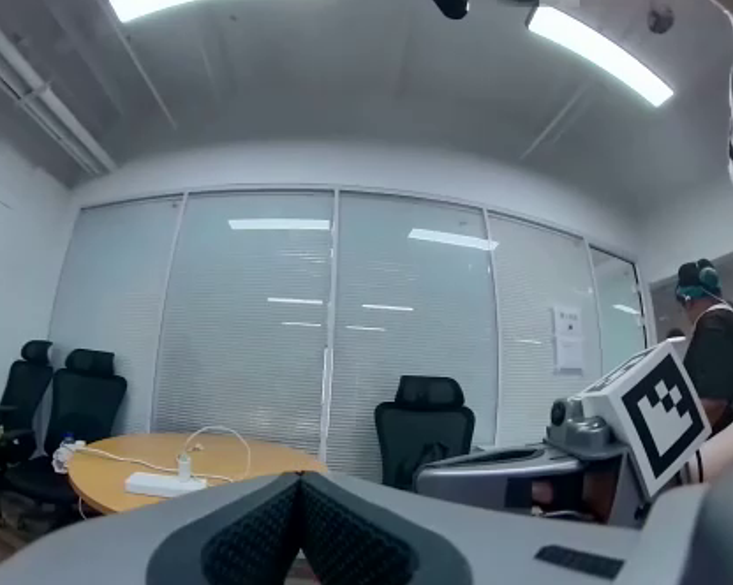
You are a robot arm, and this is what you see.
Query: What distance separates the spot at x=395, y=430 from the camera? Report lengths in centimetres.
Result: approx. 120.5 centimetres
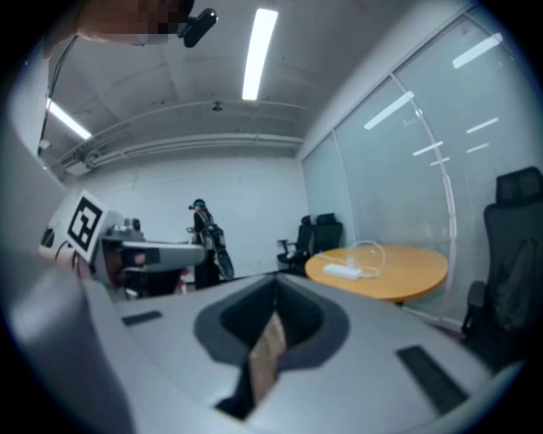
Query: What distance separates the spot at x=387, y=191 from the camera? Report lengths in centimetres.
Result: approx. 102.1 centimetres
